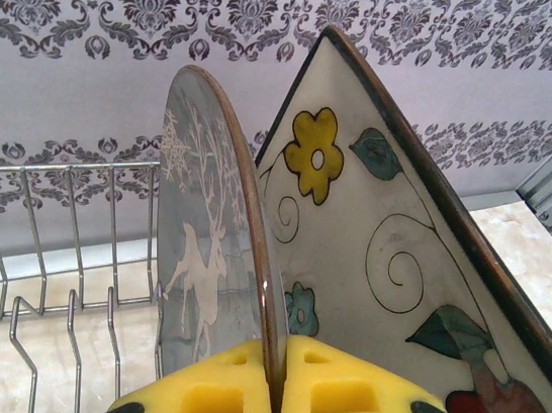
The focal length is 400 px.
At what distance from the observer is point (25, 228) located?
0.317 m

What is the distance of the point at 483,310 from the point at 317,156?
112 millimetres

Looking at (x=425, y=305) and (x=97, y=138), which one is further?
(x=97, y=138)

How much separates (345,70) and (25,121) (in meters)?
0.204

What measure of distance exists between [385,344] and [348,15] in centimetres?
20.9

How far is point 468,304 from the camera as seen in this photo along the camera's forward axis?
0.118 metres

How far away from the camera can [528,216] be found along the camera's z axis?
50.4 cm

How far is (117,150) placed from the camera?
29.1cm

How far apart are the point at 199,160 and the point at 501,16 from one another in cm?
28.0

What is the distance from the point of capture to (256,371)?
73 millimetres

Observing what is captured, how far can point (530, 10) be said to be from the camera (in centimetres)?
31.0

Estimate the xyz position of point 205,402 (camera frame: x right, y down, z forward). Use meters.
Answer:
(-0.012, 0.035, 0.069)

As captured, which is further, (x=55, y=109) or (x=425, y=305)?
(x=55, y=109)

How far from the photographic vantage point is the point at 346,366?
2.99 inches

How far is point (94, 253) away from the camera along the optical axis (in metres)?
0.342

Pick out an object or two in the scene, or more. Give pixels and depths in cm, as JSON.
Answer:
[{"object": "grey reindeer plate", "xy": [205, 246], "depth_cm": 17.1}, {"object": "square cream floral plate", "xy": [387, 256], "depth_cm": 15.8}]

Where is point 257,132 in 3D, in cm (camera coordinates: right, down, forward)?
(-1.5, -6.0, 32.2)

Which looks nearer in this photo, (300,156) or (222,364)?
(222,364)
